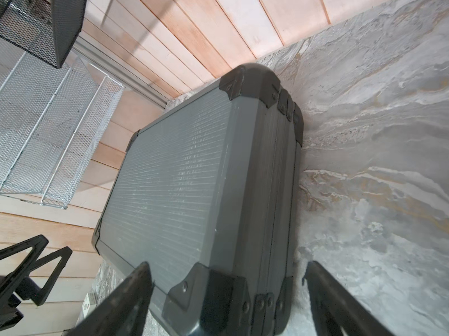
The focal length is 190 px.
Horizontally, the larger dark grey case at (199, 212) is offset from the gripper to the left.
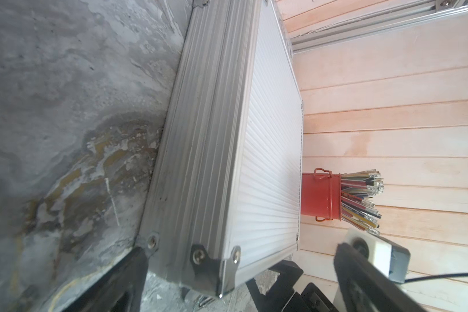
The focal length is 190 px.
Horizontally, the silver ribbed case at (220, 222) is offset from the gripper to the left.
